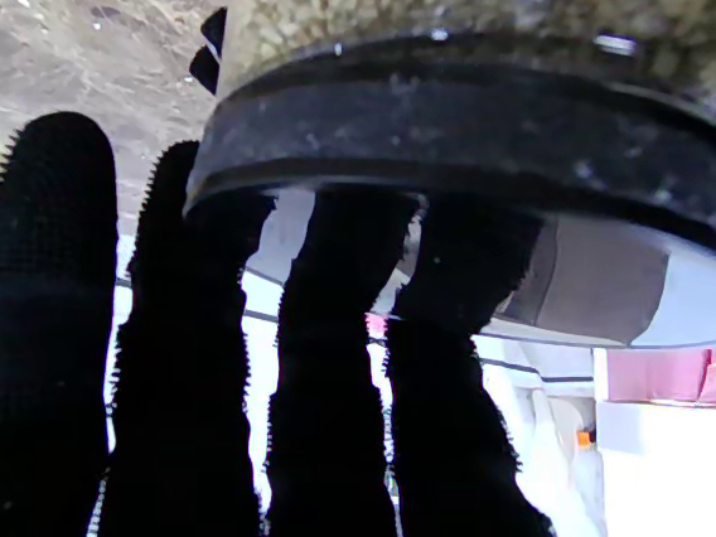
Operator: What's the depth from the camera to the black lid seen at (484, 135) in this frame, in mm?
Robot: 71 millimeters
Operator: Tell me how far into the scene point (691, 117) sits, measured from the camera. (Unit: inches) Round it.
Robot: 3 inches
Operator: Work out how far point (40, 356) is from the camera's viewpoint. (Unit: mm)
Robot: 87 millimeters
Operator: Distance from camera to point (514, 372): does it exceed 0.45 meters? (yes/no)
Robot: yes
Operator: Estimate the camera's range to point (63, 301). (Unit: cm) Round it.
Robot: 9 centimeters
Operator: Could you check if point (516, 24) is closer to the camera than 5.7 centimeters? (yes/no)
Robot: no
